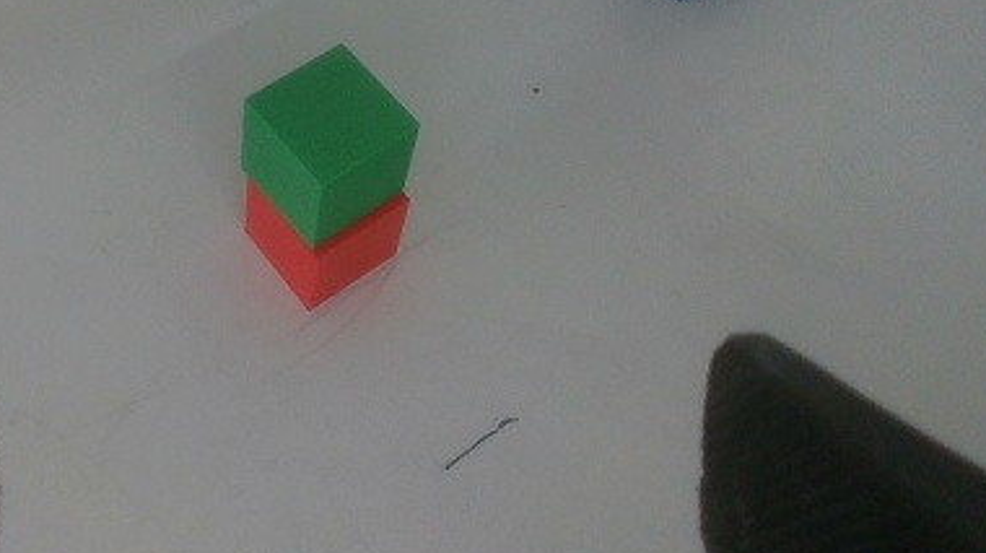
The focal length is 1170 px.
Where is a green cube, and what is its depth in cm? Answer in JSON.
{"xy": [330, 131], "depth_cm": 44.9}
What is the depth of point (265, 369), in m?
0.511
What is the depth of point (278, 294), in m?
0.533
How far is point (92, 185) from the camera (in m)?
0.561
